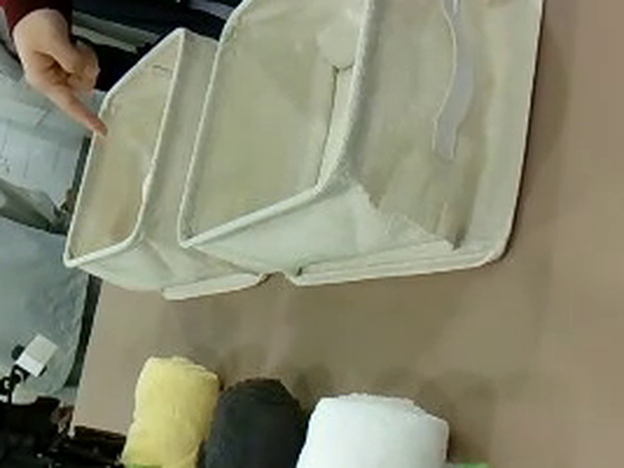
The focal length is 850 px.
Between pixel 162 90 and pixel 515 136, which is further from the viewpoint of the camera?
pixel 162 90

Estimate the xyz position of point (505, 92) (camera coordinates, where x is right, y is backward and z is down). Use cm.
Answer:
(12.6, -53.4, -9.1)

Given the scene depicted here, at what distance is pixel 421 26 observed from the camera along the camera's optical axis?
0.51 meters

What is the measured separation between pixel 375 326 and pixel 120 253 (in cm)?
29.6

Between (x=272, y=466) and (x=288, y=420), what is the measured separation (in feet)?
0.12

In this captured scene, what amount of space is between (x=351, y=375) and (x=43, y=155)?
4.24 meters

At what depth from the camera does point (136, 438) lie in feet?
2.58

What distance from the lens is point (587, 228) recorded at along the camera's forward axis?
46.7 cm

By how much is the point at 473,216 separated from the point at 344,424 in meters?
0.15

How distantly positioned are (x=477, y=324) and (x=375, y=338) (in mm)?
111

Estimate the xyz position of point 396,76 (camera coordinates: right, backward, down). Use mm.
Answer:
(50, -490, -92)

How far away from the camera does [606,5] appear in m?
0.50

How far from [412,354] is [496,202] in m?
0.12

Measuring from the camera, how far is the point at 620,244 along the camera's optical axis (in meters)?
0.44

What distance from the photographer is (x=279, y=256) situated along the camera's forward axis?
0.63 metres

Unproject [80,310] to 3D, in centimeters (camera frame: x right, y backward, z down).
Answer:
(-49.2, -176.3, 16.1)

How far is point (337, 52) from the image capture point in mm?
747

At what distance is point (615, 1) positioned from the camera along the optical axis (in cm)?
49.4

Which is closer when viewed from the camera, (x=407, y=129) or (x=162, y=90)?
(x=407, y=129)

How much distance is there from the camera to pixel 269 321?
30.28 inches
